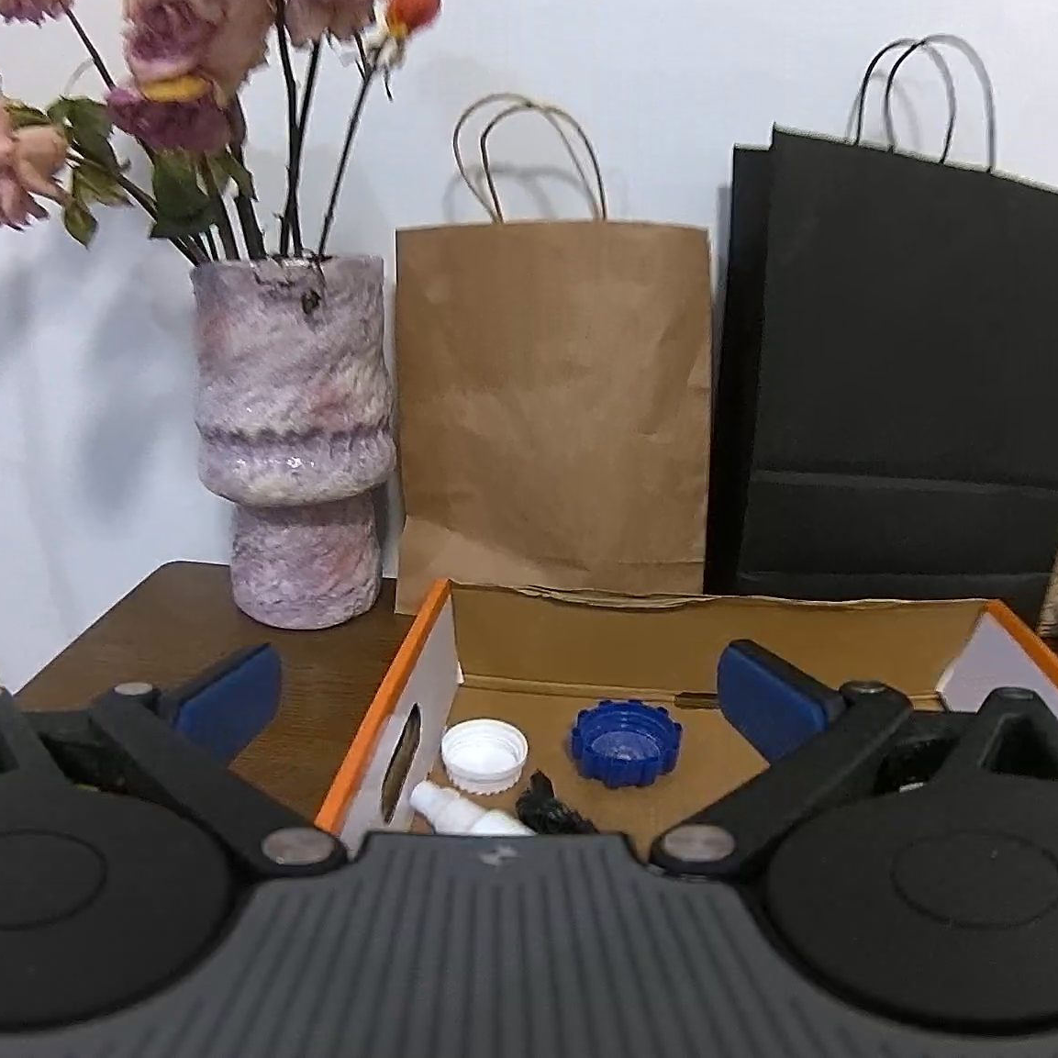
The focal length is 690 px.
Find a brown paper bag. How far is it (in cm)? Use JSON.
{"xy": [556, 407], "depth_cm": 43.0}
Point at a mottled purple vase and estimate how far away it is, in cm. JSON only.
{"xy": [293, 435], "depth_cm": 39.0}
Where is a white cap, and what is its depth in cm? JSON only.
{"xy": [484, 753], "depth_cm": 31.0}
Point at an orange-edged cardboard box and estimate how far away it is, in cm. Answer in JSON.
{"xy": [428, 653], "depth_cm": 32.2}
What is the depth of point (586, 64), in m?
0.422
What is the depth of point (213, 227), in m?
0.369
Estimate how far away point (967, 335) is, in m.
0.344
